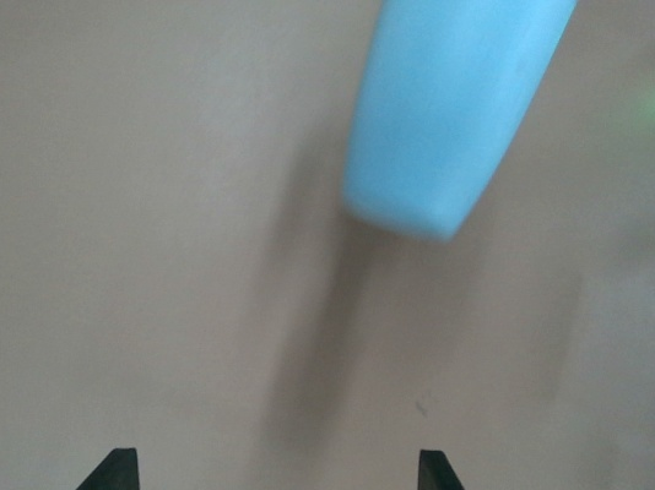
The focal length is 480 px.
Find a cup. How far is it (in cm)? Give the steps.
Position in the image: (450, 110)
Edges: (363, 74), (518, 126)
Apparent size = sqrt((518 - 363)^2 + (126 - 74)^2) = 163 px
Real size: about 9.8 cm
Depth = focal length * real size / apparent size = 480 * 9.8 / 163 = 28.9 cm
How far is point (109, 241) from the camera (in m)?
0.50
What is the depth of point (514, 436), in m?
0.58
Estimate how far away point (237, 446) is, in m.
0.51
